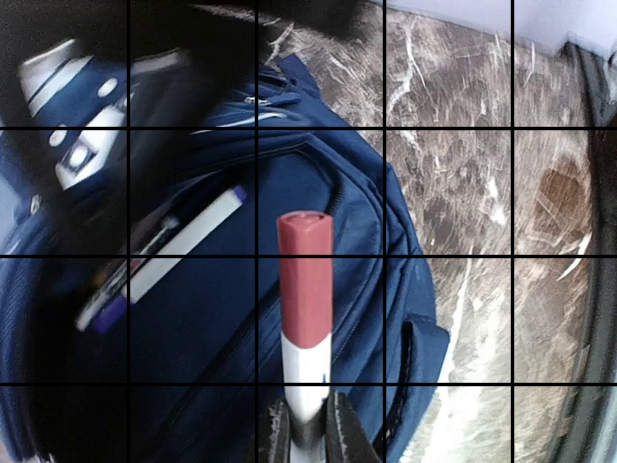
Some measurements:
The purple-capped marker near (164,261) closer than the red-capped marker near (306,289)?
No.

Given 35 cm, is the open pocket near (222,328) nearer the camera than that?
Yes.

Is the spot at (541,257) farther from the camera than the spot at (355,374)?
Yes.

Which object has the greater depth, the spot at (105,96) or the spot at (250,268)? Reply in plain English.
Of the spot at (105,96) and the spot at (250,268), the more remote from the camera is the spot at (105,96).

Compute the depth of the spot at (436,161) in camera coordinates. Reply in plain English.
From where the picture was taken, the spot at (436,161) is about 27.5 cm away.

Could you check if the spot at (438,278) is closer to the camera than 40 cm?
Yes.

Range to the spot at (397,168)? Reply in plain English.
The spot at (397,168) appears at a camera distance of 27.8 cm.

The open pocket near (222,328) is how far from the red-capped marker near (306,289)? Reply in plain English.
Measured point to point, the red-capped marker near (306,289) and the open pocket near (222,328) are 10.3 cm apart.

